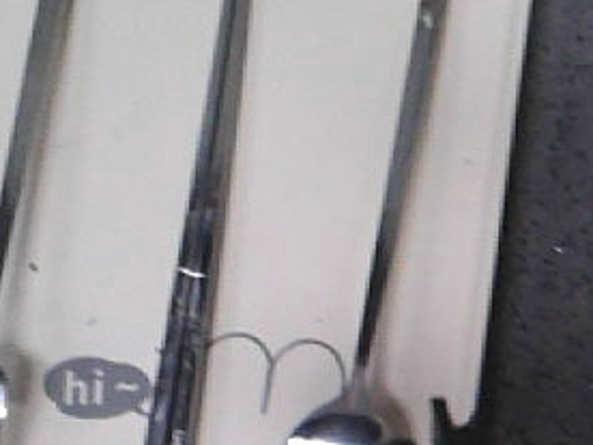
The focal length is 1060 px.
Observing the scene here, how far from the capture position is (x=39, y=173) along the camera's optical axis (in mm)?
341

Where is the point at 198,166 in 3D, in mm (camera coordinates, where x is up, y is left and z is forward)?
(17, 30, 332)

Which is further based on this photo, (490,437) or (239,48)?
(239,48)

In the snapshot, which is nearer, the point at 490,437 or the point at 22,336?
the point at 490,437

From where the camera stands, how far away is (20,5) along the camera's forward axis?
1.152 feet

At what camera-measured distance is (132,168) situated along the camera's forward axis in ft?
1.108

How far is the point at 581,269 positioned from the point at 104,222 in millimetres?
148

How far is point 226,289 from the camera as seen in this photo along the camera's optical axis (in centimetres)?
32.8

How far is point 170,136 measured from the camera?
1.109ft

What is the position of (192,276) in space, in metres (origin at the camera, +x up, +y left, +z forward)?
(-0.016, 0.031, 0.326)

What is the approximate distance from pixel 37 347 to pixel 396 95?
0.134 m

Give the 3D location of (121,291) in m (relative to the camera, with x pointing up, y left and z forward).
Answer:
(-0.021, 0.053, 0.331)

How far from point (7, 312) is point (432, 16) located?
0.160 m

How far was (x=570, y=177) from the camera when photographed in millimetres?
322

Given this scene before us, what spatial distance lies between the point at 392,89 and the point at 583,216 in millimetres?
72

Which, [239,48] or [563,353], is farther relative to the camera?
[239,48]

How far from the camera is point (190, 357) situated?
321mm

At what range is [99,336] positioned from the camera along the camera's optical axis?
1.082 feet

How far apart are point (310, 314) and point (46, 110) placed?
10.6 cm

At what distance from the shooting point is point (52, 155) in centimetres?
34.2
